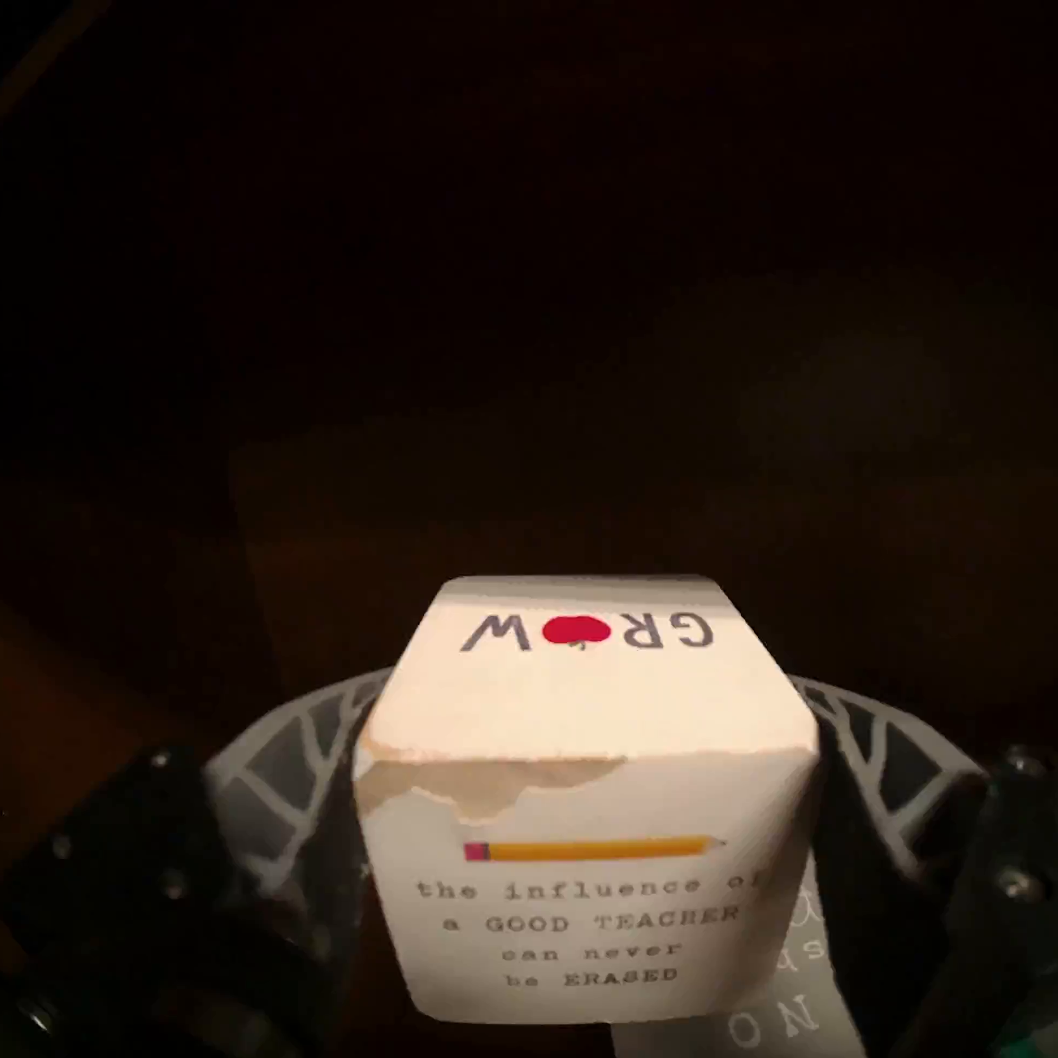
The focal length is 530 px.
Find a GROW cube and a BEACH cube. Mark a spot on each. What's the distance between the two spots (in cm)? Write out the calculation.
GROW cube: pixel (583, 796), depth ≈ 7.6 cm
BEACH cube: pixel (771, 1029), depth ≈ 10.1 cm
Offset in the image plane ≈ 8.6 cm
Depth offset = 10.1 - 7.6 = 2.5 cm
Total distance = sqrt(offset in the image plane^2 + depth offset^2) = sqrt(8.6^2 + 2.5^2) = 9.0 cm
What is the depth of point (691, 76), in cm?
26.4
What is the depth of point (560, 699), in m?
0.09
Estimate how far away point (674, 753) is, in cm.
7.5
